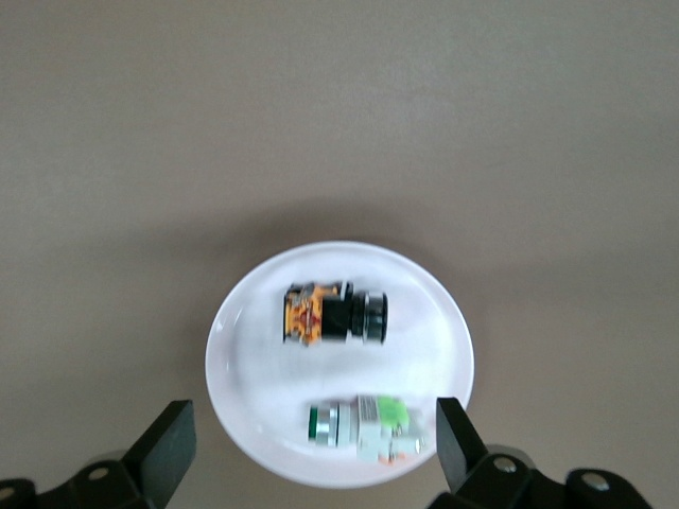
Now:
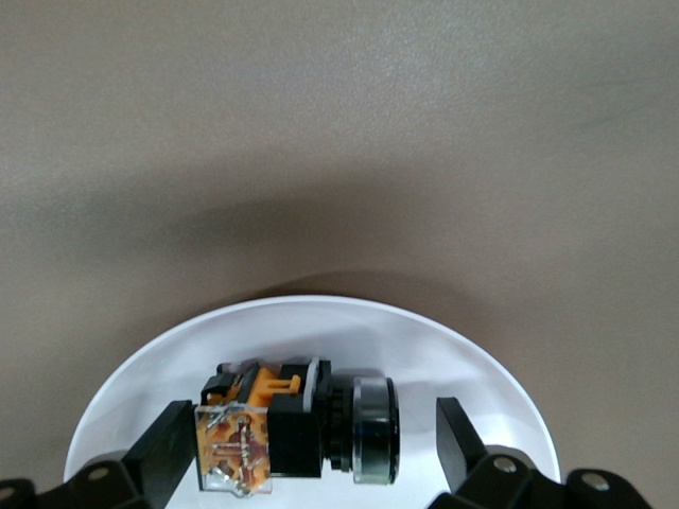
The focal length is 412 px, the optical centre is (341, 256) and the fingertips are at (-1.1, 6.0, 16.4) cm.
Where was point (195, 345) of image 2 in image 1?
[279, 272]
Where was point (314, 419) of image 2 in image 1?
[345, 304]
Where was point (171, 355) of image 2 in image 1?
[265, 278]
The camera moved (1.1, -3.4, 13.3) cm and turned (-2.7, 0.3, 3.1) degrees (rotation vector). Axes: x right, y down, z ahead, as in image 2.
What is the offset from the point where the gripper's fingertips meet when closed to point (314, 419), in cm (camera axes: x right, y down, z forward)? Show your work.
In image 1: (345, 304)
Lens distortion: small
Corrected for the turn = (345, 304) rotated by (2.7, -0.3, -3.1) degrees = (345, 284)
Parallax in y = 284 − 419 = -135 px
Pixels from centre = 284 − 256 = 28 px
Depth = (focal length × move down − pixels from centre × move ahead) ÷ parallax = (412 × (-3.4) − 28 × 13.3) ÷ (-135) = (-1400.8 − 372.4) ÷ (-135) = -1773.2 ÷ (-135) = 13.1 cm
Right of the camera = (x − centre x) × depth ÷ focal length = (314 − 341) × 13.1 ÷ 412 = -0.9 cm
Down from the camera = (y − centre y) × depth ÷ focal length = (419 − 256) × 13.1 ÷ 412 = 5.2 cm
From the fingertips = (right, down, depth) − fingertips = (-0.9, 5.2, 13.1) − (-1.1, 6.0, 16.4) = (0.2, -0.8, -3.3) cm
Between the fingers? maybe
